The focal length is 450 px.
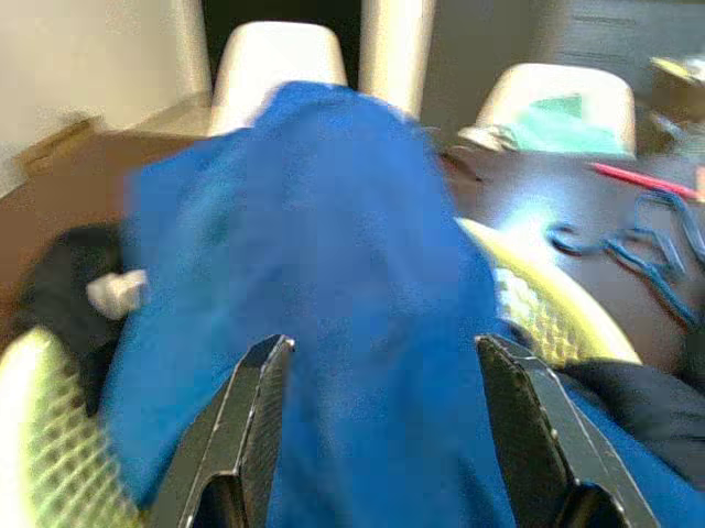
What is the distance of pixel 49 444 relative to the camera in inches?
7.90

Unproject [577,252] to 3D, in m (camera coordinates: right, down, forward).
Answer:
(0.234, -0.012, 0.474)

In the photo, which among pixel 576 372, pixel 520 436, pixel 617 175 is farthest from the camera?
pixel 617 175

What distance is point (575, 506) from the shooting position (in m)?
0.068

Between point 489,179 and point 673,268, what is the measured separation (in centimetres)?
24.5

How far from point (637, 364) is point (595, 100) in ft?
3.228

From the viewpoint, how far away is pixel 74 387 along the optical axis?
0.224 m

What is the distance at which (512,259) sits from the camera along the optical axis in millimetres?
283

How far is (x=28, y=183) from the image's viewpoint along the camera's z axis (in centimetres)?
53.6

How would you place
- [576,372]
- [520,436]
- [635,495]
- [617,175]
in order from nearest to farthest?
[635,495], [520,436], [576,372], [617,175]

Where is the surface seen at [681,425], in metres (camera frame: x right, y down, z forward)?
(0.123, 0.061, 0.170)

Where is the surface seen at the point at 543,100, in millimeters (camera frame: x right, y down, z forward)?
(429, -370, 1022)

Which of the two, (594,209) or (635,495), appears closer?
(635,495)

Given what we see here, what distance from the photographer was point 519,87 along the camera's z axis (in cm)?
104.2

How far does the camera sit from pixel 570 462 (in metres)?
0.069

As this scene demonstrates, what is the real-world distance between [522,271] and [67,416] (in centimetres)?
25.6

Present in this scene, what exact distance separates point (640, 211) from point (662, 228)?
0.039 meters

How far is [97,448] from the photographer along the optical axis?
219mm

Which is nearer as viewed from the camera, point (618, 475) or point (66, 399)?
point (618, 475)

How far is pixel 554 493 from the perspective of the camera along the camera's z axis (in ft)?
0.234

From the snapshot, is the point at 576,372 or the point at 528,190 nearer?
the point at 576,372

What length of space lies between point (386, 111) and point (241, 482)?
222 millimetres

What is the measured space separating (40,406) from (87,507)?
1.97 inches
